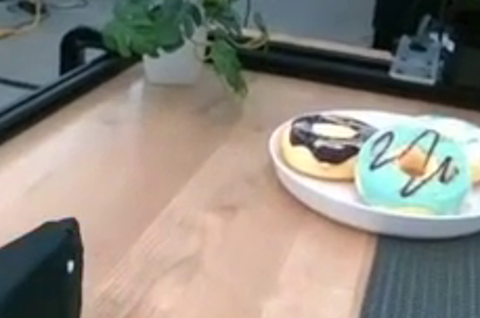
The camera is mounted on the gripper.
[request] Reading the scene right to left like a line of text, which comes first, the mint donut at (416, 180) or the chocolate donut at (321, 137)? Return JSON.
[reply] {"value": "the mint donut"}
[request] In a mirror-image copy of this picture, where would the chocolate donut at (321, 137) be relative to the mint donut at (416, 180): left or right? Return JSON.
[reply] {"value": "right"}
